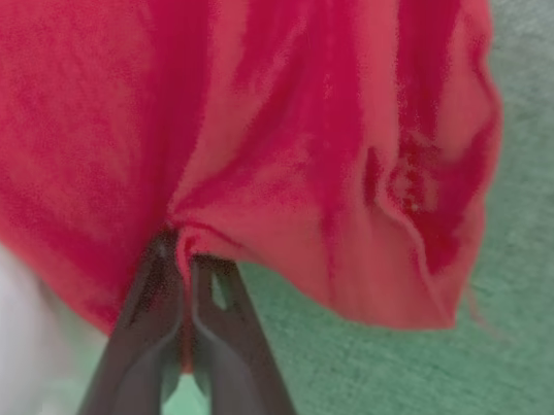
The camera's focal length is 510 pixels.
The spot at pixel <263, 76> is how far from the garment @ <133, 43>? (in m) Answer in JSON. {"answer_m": 0.022}
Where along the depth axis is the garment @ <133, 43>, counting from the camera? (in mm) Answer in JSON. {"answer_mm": 80}
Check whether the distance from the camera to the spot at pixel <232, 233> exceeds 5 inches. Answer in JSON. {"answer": false}
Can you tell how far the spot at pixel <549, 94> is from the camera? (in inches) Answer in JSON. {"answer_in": 3.4}
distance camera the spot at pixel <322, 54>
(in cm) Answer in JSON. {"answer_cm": 7.9}
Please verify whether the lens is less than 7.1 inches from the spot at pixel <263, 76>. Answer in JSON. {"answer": true}
